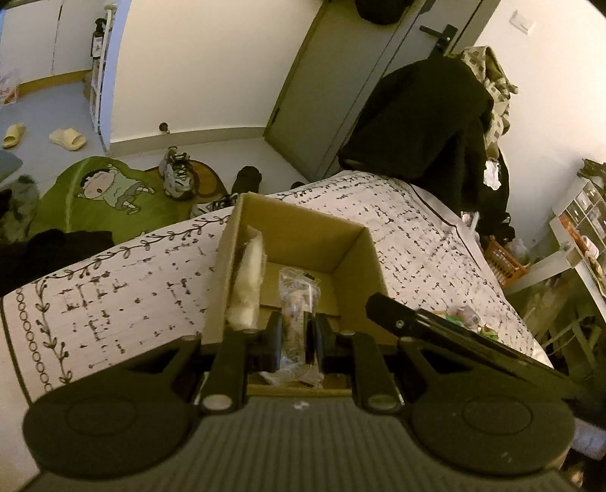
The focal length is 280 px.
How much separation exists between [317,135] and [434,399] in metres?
1.450

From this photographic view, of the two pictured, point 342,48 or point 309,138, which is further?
point 309,138

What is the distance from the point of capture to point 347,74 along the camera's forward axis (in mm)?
1130

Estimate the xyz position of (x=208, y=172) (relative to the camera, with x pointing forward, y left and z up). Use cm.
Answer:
(117.1, 41.0, 35.7)

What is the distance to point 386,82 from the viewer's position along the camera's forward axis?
63.8 cm

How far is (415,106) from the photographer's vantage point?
0.547 metres

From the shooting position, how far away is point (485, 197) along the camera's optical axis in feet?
2.177

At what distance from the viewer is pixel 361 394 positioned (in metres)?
0.062

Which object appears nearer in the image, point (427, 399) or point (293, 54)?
point (427, 399)

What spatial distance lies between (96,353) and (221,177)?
3.594 feet

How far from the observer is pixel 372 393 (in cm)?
6.2

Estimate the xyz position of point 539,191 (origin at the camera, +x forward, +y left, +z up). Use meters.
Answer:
(0.734, -0.873, 0.223)

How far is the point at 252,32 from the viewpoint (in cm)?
98.9

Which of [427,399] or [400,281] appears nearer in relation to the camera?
[427,399]

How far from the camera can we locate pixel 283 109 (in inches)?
57.35

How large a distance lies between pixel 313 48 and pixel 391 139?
99.8 centimetres

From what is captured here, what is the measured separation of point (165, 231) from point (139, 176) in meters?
0.866

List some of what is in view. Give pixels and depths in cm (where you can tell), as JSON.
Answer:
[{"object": "dark coat", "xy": [420, 125], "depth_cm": 54.7}, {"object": "grey door", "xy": [341, 95], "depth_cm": 119.5}, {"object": "bed", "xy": [114, 287], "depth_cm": 25.4}, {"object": "clear wrapped snack", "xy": [297, 299]}, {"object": "pale wrapped packet", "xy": [246, 280], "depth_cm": 27.4}, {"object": "green cartoon mat", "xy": [98, 189], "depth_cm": 85.8}]
